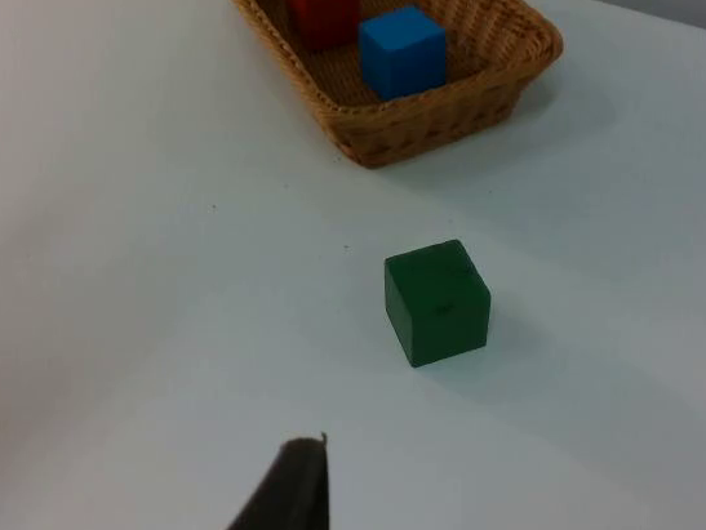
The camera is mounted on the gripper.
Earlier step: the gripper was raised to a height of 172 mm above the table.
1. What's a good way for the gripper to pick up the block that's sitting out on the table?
Grip two opposite sides.
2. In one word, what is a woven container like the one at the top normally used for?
Storage
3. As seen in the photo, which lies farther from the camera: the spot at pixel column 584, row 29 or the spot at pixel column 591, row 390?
The spot at pixel column 584, row 29
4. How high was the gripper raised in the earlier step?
It was raised to 172 mm above the table.
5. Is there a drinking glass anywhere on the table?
No, there is no drinking glass in view.
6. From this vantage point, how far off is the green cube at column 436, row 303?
~43.8 centimetres
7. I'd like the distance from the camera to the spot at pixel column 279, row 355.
~48.1 centimetres
